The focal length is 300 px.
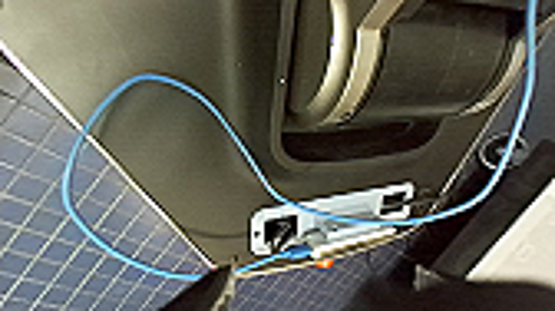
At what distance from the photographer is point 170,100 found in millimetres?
230

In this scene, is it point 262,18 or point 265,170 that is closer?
point 262,18

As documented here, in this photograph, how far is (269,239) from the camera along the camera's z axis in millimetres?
315

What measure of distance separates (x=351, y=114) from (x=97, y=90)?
181mm

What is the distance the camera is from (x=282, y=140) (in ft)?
0.964

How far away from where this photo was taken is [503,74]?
238 millimetres

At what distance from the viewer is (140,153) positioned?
0.233 meters

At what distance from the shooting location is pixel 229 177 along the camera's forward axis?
273 millimetres

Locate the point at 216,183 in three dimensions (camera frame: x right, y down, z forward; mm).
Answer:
(-52, 18, 270)

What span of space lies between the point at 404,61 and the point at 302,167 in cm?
12.2

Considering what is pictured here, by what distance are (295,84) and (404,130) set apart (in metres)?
0.189

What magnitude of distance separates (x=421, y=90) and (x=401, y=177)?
0.589ft

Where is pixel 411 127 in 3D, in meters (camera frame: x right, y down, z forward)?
(0.166, -0.044, 0.354)

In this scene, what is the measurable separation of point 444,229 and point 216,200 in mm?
1126

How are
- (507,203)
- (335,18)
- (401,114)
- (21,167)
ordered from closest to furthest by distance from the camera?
(335,18) < (401,114) < (21,167) < (507,203)

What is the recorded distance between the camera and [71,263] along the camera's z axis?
58.8 centimetres

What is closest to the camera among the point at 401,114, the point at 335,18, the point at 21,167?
the point at 335,18

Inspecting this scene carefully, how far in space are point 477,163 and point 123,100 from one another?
1232 mm

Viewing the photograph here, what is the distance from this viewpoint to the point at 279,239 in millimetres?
297

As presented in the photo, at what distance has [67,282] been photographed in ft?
1.982

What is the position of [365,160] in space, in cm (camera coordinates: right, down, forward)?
(9.3, -0.3, 30.1)

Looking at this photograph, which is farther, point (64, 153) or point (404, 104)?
point (64, 153)

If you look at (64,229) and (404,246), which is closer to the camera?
(64,229)
